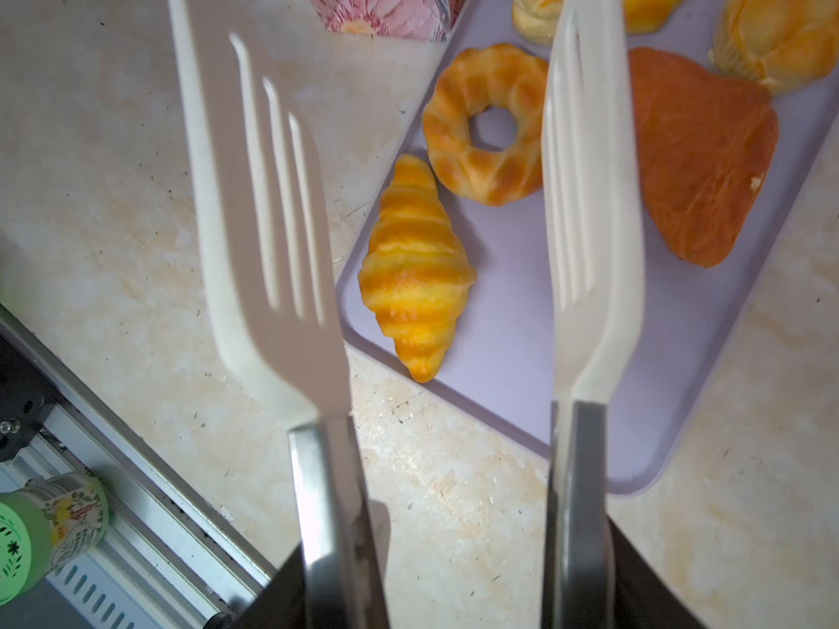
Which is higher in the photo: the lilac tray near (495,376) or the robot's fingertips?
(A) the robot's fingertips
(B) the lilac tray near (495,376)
B
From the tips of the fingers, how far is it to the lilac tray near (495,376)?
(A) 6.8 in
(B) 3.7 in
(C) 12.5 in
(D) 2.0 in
A
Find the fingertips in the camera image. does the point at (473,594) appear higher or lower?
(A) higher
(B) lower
B
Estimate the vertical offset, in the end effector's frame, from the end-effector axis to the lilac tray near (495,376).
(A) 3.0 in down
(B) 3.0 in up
A
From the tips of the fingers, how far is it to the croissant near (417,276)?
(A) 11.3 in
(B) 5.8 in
B
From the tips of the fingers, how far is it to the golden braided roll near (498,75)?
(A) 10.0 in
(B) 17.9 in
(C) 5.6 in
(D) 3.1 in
A
